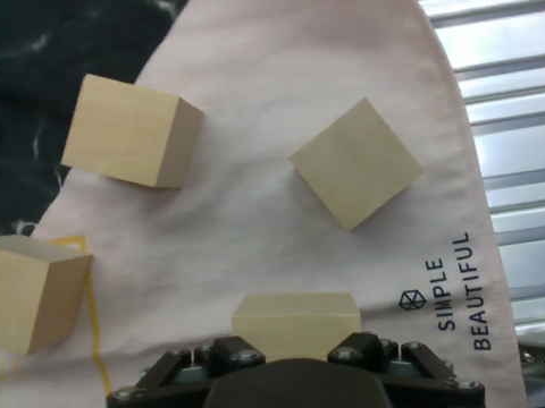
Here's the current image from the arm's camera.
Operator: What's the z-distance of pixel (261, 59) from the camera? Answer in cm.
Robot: Somewhere near 36.9 centimetres.
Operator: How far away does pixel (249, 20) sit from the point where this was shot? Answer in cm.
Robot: Maybe 37.1 centimetres.
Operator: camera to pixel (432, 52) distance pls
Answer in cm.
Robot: Roughly 34.2 centimetres from the viewpoint.
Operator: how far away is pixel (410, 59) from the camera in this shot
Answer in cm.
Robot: Looks like 35.0 centimetres.
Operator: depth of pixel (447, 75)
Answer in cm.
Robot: Estimated at 34.1 centimetres.
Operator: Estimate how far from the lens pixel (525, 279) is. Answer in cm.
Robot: 35.1 centimetres from the camera.
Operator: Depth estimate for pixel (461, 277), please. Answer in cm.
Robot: That's 34.4 centimetres.
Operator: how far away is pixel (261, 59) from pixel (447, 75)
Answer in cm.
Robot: About 13.1 centimetres, straight-line.
